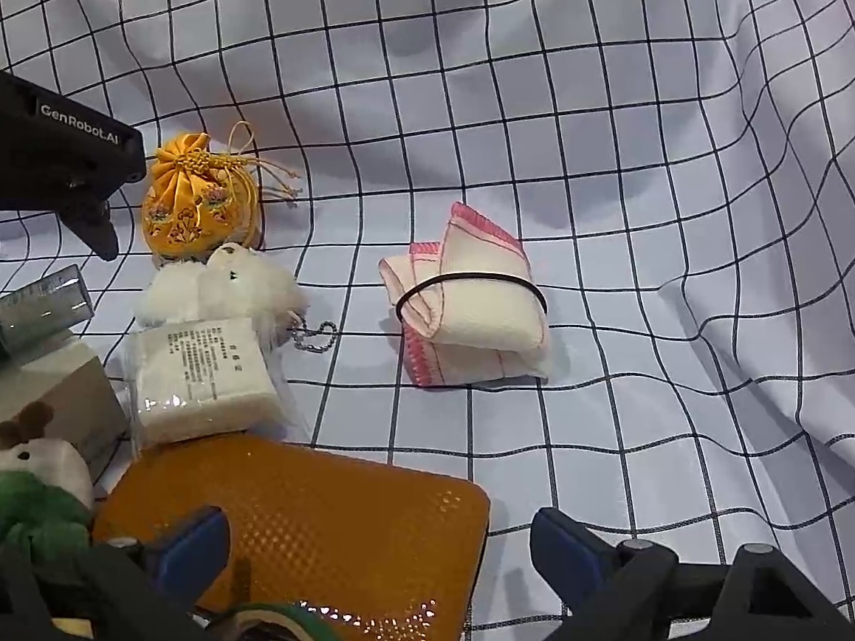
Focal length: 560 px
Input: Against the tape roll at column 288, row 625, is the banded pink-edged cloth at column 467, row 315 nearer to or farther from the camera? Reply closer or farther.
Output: farther
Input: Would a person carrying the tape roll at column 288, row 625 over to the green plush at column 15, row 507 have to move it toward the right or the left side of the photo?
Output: left
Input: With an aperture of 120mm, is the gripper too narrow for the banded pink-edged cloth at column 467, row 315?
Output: no
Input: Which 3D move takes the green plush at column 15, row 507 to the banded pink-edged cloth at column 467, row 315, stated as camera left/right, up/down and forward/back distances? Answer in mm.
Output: 168mm to the right, 74mm up, 72mm forward
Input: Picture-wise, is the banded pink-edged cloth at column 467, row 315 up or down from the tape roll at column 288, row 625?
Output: up
